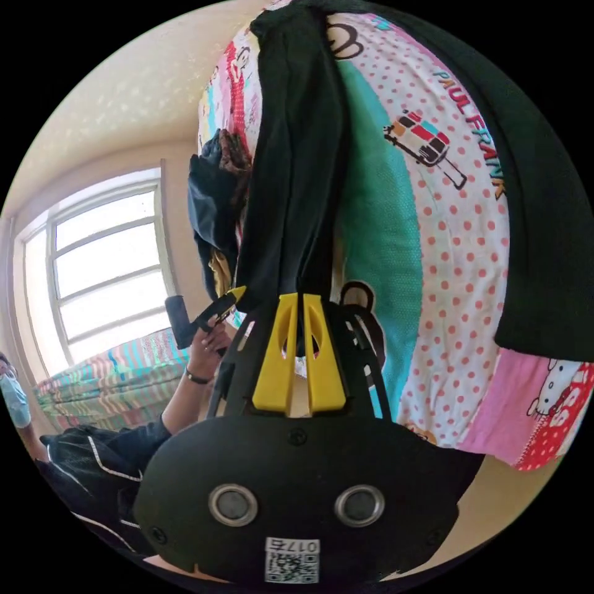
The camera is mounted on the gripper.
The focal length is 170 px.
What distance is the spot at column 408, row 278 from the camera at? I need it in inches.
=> 5.9in
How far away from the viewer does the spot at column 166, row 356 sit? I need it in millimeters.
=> 915mm
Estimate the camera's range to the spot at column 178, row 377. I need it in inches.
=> 34.3in
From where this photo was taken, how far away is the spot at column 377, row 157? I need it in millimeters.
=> 131mm
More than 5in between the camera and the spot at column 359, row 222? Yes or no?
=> yes
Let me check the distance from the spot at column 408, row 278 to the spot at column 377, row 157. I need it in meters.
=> 0.132m
